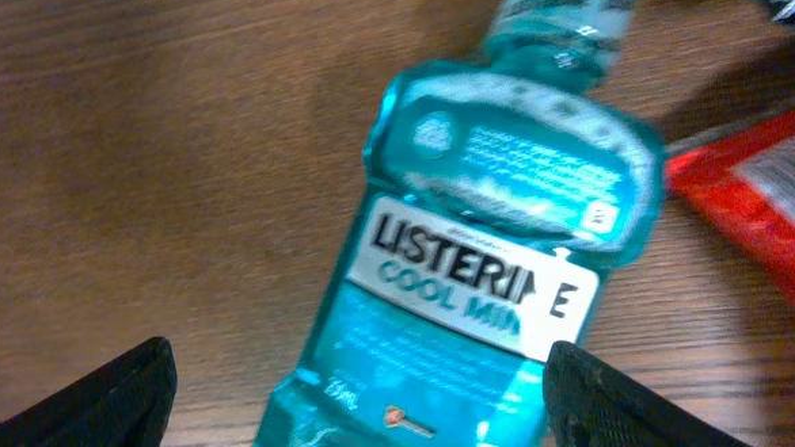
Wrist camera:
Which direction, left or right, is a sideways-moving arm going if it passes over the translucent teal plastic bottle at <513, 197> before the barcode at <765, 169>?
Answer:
right
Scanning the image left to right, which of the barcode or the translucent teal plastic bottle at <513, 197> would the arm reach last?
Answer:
the barcode
